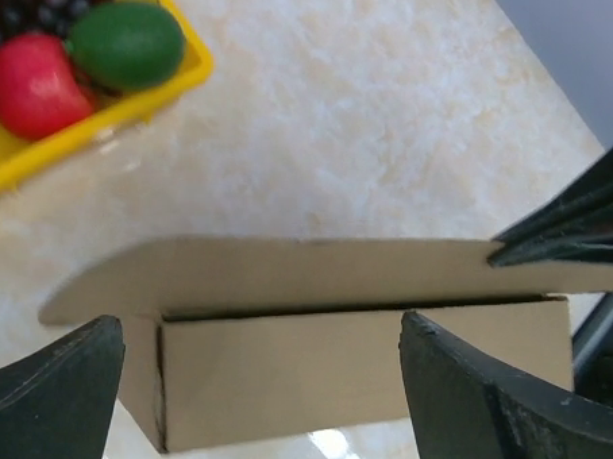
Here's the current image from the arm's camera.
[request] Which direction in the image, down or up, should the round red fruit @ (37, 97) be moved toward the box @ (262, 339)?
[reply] down
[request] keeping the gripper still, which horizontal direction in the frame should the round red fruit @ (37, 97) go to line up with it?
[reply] right
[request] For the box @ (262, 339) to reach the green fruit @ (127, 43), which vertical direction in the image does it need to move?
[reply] up
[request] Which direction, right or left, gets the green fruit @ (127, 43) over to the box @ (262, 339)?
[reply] right
